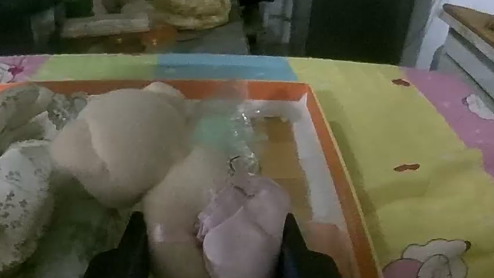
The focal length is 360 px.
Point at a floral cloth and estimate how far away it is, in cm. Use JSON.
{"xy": [13, 203], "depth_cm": 10.3}
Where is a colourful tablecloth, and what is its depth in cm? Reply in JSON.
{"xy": [455, 173], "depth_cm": 21.4}
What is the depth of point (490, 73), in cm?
70.0
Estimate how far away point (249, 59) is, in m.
0.36
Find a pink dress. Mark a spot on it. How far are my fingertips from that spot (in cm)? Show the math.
Where the fingertips would meet: pixel (218, 226), depth ≈ 12.9 cm
Pink dress: pixel (246, 243), depth ≈ 10.0 cm
Ahead = object depth - fingertip depth = 10.0 - 12.9 = -2.9 cm
Right of the fingertips ≈ 0.8 cm
Down from the fingertips ≈ -0.3 cm
Total distance = √(ahead² + right² + down²) = √((-2.9)² + 0.8² + (-0.3)²) = 3.0 cm
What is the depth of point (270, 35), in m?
2.10
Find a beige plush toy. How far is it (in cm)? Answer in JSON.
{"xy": [129, 150], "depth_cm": 10.3}
